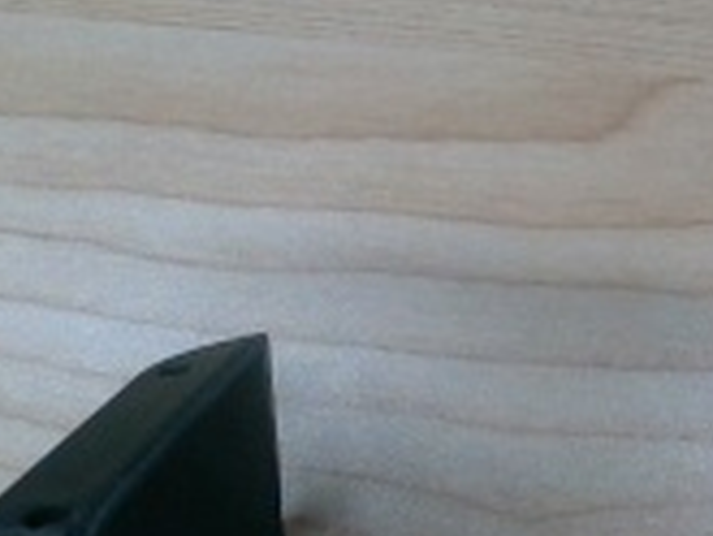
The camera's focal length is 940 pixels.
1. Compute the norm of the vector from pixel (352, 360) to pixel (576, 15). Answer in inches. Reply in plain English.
Between pixel (352, 360) and pixel (576, 15), the distance is 2.5 in.
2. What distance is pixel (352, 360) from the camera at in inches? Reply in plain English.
The distance between the camera and pixel (352, 360) comes out to 4.5 in.
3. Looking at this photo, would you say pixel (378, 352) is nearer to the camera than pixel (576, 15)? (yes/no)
Yes
